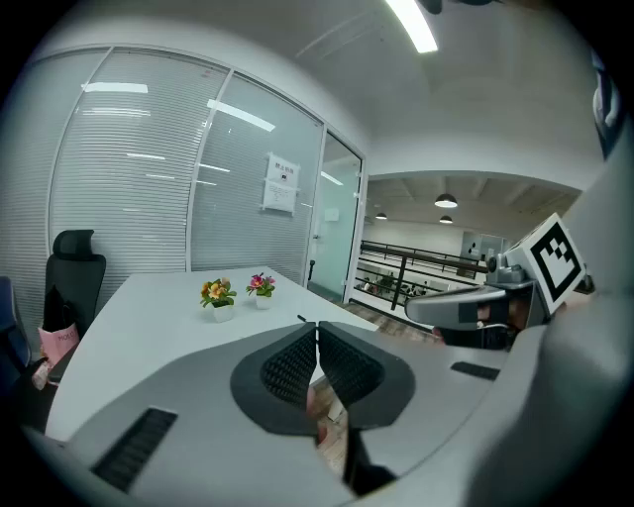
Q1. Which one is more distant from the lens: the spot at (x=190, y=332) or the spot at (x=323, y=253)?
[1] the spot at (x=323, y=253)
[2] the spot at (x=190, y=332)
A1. 1

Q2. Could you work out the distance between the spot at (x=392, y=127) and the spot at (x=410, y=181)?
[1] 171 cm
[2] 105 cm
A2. 1

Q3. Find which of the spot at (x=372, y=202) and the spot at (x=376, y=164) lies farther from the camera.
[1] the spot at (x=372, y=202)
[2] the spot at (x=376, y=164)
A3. 1

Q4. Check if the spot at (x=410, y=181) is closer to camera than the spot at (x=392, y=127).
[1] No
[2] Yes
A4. 1

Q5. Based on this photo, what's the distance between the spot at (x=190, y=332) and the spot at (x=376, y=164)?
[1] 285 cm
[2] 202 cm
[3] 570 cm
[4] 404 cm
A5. 1

